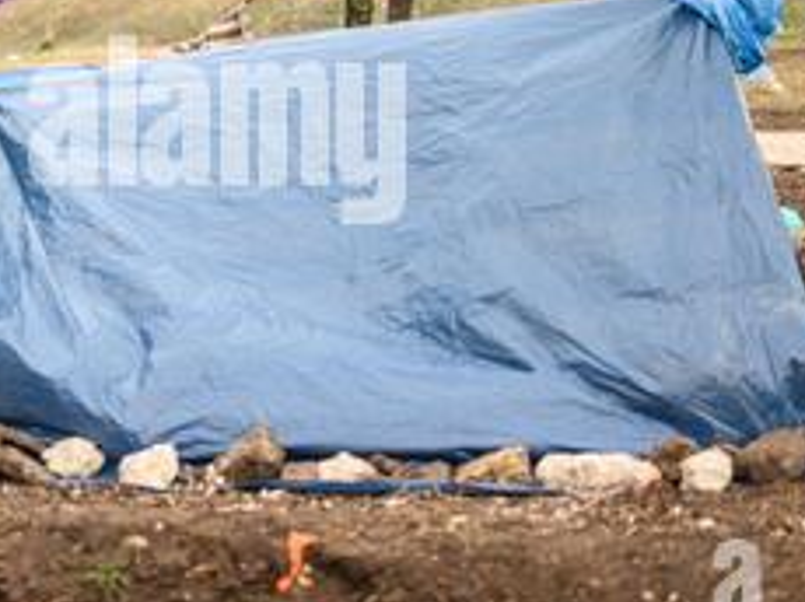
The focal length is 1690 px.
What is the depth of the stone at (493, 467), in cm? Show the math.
Opposite edges: (454, 469), (533, 468)
Actual size ≈ 23.6 cm
Apparent size = √((533 − 454)² + (469 − 468)²) = 79 px
Distance = focal length × actual size / apparent size = 1690 × 23.6 / 79 = 504.9 cm
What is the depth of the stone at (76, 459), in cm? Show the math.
Opposite edges: (40, 457), (106, 457)
Actual size ≈ 20.4 cm
Apparent size = 106 − 40 = 66 px
Distance = focal length × actual size / apparent size = 1690 × 20.4 / 66 = 522.4 cm
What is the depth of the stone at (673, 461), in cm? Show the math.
Opposite edges: (687, 440), (662, 480)
Actual size ≈ 14.2 cm
Apparent size = √((687 − 662)² + (480 − 440)²) = 47 px
Distance = focal length × actual size / apparent size = 1690 × 14.2 / 47 = 510.6 cm
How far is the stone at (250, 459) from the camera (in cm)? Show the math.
Opposite edges: (221, 481), (279, 442)
Actual size ≈ 21.0 cm
Apparent size = √((279 − 221)² + (481 − 442)²) = 70 px
Distance = focal length × actual size / apparent size = 1690 × 21.0 / 70 = 507.0 cm
